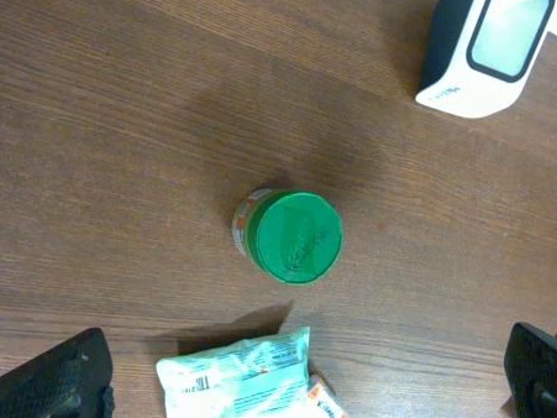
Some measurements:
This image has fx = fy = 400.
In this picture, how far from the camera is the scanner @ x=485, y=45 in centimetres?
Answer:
approx. 33.5 centimetres
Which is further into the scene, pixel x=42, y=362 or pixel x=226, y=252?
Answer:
pixel x=226, y=252
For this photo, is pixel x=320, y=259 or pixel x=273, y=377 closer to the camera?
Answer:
pixel x=320, y=259
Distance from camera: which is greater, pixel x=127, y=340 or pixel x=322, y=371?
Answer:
pixel x=322, y=371
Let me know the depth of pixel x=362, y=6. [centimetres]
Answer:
approx. 37.1 centimetres
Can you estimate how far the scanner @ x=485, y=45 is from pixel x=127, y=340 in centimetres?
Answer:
approx. 39.1 centimetres
